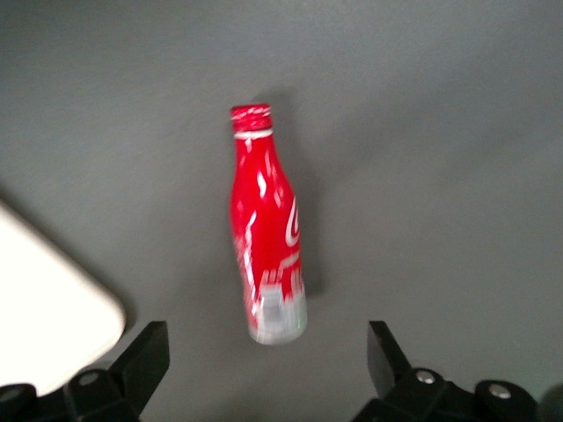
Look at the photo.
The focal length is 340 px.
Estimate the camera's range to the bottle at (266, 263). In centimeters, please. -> 24.7 cm or so.
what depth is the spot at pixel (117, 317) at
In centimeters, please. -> Approximately 30.0 cm.
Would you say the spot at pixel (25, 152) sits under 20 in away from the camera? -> yes
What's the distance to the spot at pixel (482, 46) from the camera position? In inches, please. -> 9.7 in, roughly.
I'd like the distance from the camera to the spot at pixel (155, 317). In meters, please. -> About 0.312 m from the camera.
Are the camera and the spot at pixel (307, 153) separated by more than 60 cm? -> no
